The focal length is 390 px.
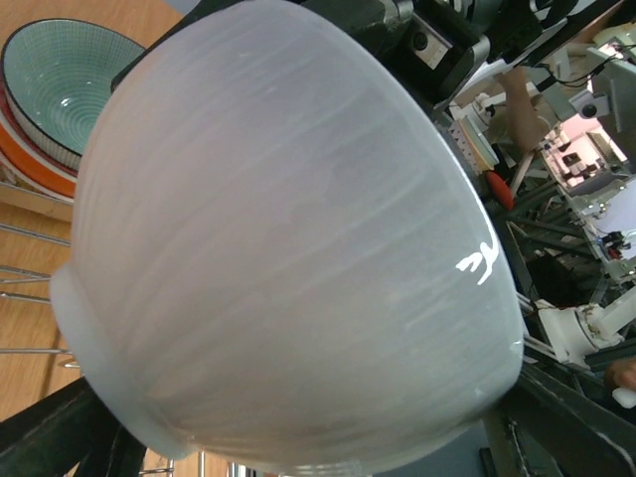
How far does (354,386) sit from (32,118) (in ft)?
0.808

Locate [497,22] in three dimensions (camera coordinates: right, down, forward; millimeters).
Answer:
(101, -117, 212)

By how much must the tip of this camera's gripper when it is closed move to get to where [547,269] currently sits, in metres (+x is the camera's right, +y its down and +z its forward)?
(1.799, 0.232, 2.896)

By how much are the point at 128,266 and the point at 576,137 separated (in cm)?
388.2

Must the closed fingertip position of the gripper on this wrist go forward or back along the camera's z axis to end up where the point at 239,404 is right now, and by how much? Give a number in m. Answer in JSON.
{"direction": "back", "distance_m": 0.035}

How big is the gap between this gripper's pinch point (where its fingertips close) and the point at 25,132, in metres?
0.233

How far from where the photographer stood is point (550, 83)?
70.8 cm

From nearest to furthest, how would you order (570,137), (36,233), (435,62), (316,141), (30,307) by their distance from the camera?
1. (316,141)
2. (435,62)
3. (30,307)
4. (36,233)
5. (570,137)

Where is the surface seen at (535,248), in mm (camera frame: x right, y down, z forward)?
(1865, 113, 3271)

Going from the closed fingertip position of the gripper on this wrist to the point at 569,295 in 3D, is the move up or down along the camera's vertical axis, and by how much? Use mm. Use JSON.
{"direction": "down", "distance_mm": 411}

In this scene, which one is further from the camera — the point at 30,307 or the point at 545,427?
the point at 30,307

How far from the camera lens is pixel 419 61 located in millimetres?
135

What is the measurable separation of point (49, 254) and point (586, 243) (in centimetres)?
352.3

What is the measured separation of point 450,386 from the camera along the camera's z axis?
0.206ft

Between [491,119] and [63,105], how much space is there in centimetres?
141.8

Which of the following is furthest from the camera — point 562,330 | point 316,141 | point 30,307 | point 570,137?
point 570,137

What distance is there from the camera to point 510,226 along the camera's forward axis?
318.7 centimetres

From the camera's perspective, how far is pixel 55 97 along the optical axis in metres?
0.242

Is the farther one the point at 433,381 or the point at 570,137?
the point at 570,137

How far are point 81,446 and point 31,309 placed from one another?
0.246m

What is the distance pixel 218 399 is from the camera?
6.1cm

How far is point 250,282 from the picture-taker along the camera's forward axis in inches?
2.09

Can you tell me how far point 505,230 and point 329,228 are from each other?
3.458 meters

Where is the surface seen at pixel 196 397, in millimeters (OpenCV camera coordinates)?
(-19, 26, 62)

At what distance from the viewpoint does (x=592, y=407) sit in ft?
0.210

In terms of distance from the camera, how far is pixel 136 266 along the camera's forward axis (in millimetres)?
61

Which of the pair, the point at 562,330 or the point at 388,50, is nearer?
the point at 388,50
